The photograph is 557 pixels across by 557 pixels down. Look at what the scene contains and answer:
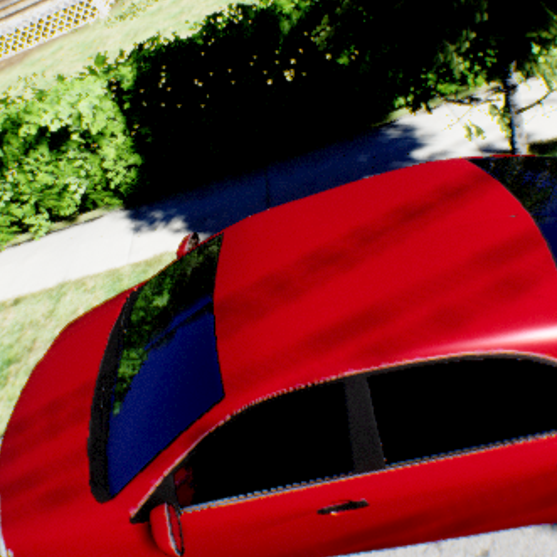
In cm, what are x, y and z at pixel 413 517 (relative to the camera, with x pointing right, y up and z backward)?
(62, -112, -294)

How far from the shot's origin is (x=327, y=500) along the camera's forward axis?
287 centimetres

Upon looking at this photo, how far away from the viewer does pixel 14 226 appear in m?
7.79

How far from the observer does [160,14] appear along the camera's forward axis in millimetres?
13575

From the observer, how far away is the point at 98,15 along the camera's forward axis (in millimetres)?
16027

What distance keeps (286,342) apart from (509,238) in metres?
1.20

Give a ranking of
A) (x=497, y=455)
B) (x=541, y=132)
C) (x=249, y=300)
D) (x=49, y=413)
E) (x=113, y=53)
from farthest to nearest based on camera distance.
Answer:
1. (x=113, y=53)
2. (x=541, y=132)
3. (x=49, y=413)
4. (x=249, y=300)
5. (x=497, y=455)

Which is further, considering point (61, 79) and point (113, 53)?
point (113, 53)

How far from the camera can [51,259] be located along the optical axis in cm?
675

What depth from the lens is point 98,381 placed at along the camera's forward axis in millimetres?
3693

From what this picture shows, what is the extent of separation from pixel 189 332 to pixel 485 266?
1625 mm

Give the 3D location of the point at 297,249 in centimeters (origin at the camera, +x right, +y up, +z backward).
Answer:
(9, 19, -314)

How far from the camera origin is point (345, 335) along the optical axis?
269 cm

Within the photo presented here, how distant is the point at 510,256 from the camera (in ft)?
8.94

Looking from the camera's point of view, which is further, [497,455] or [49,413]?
[49,413]

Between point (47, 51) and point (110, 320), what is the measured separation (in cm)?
1440

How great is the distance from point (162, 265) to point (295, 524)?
355cm

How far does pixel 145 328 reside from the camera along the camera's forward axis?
3.65 meters

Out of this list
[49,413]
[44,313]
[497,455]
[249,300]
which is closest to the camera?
[497,455]

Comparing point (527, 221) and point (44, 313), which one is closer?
point (527, 221)

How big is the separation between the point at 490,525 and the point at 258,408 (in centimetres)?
134

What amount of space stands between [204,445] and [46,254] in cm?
499

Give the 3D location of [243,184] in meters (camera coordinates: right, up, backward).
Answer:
(-0.46, 1.19, -6.53)
